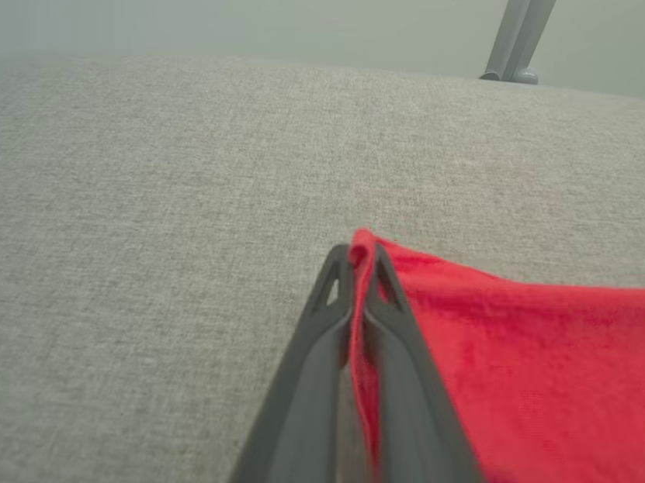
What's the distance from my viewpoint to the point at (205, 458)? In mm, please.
99mm
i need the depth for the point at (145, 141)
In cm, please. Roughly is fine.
19cm
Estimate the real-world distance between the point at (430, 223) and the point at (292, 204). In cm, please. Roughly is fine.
6cm
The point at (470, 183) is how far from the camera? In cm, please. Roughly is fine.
17cm
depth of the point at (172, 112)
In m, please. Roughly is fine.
0.21m
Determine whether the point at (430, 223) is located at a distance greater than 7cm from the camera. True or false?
true
